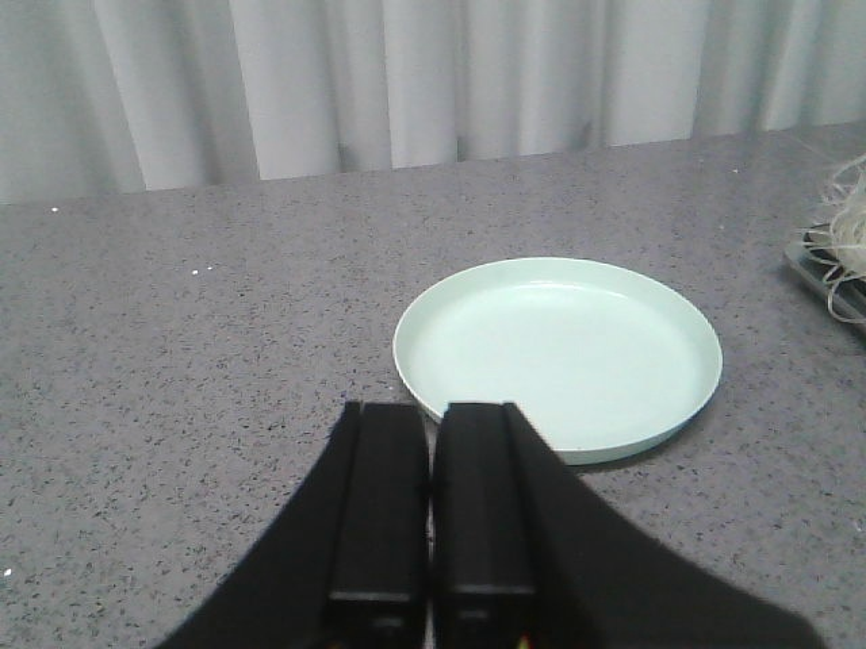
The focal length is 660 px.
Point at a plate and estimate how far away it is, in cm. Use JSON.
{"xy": [605, 357], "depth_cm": 39.7}
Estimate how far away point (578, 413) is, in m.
0.358
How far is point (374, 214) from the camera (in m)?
0.604
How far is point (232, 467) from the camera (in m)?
0.344
